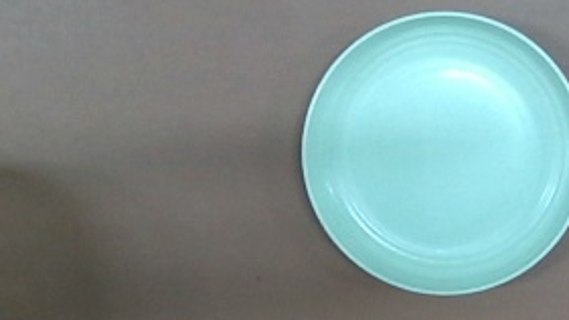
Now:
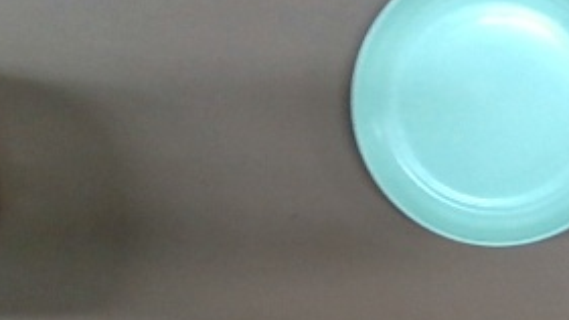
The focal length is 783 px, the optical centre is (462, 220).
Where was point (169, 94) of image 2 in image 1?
[128, 169]
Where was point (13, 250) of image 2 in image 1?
out of view
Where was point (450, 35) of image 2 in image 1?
[393, 92]
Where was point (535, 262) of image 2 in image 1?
[497, 306]
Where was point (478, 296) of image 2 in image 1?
out of view
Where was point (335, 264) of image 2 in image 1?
out of view
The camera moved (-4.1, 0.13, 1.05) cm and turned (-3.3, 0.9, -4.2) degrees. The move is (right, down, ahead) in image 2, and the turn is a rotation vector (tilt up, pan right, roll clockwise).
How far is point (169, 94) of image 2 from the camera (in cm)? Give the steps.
Same point in image 1: (128, 169)
Lens distortion: small
Without the rotation = (128, 169) rotated by (3.3, -0.9, 4.2) degrees = (118, 98)
Shift in x = 118 - 169 = -51 px
Pixels from centre = 118 - 462 = -344 px
Depth = (focal length · move right - pixels from centre · move ahead) / shift = (783 · (-4.1) - (-344) · 1.05) / (-51) = (-3210.3 - (-361.2)) / (-51) = -2849.1 / (-51) = 55.9 cm
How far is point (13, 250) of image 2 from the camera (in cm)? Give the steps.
Same point in image 1: out of view, so can't triangulate
Estimated depth ≈ 59.1 cm
